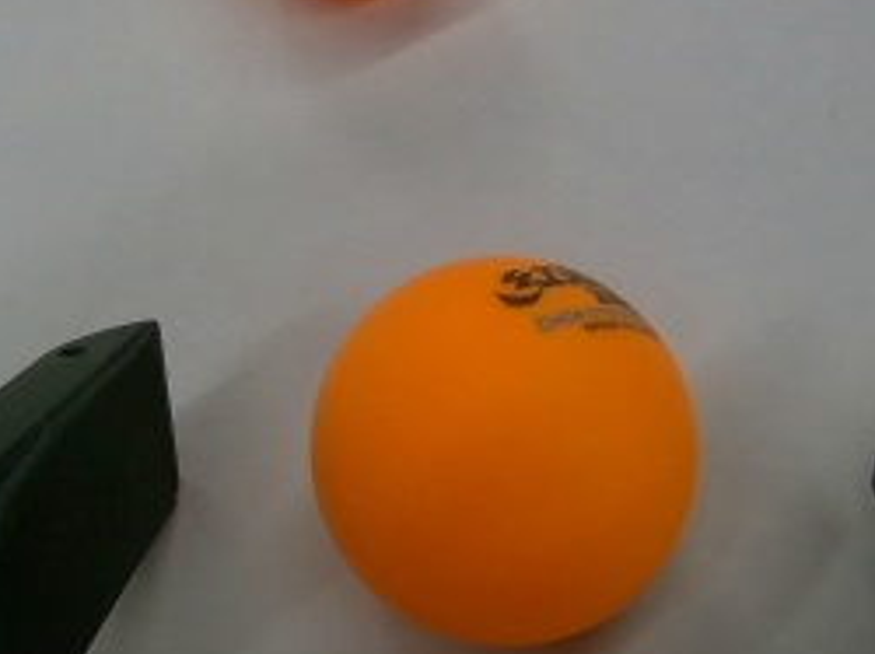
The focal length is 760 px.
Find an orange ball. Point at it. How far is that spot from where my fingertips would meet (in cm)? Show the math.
Where the fingertips would meet: pixel (512, 356), depth: about 11.2 cm
Orange ball: pixel (502, 428), depth: about 6.6 cm
Ahead = object depth - fingertip depth = 6.6 - 11.2 = -4.6 cm
Right of the fingertips: about -0.5 cm
Down from the fingertips: about 0.5 cm
Total distance = sqrt(ahead^2 + right^2 + down^2) = sqrt((-4.6)^2 + (-0.5)^2 + 0.5^2) = 4.7 cm
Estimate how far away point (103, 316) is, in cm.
10.7
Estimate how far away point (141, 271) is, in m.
0.111
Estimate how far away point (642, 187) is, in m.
0.124
